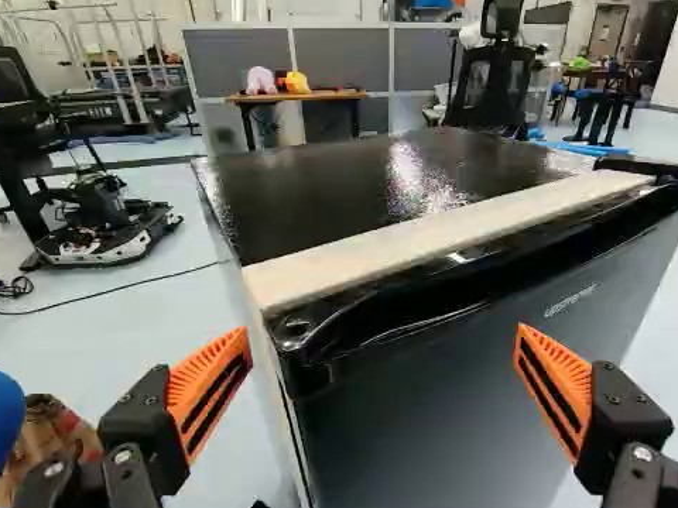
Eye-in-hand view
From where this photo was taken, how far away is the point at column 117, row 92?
453.1 cm.
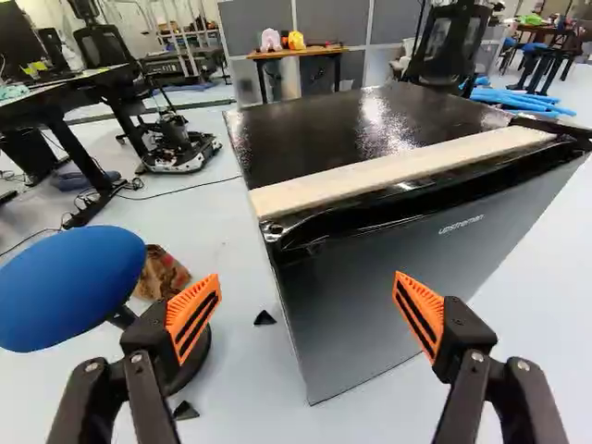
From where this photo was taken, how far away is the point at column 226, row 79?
457.5 cm.
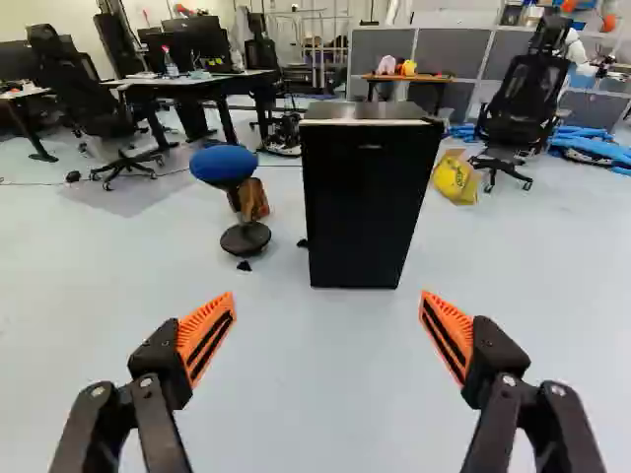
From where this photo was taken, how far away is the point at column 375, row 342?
99.4 cm.
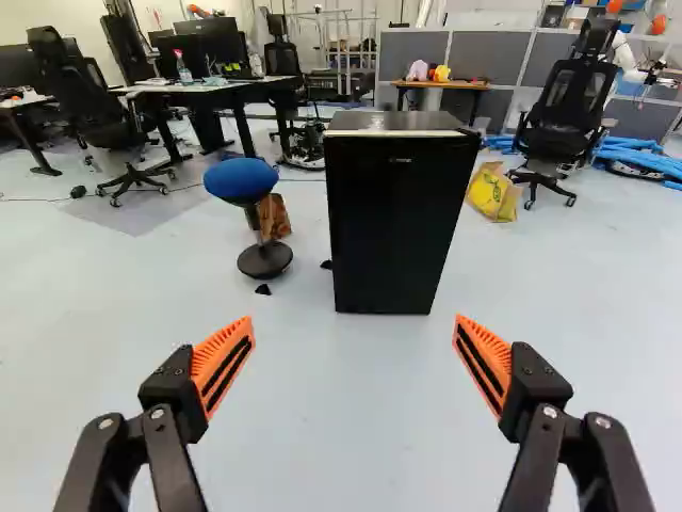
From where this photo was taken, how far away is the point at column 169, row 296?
131.1 cm.
